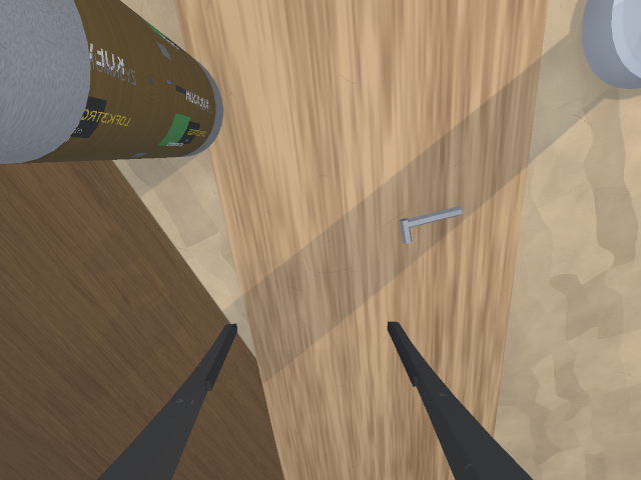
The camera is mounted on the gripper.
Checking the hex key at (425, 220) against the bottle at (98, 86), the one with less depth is the bottle.
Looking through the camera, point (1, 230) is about 115.7 centimeters away.
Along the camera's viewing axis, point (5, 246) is 118.0 centimeters out.
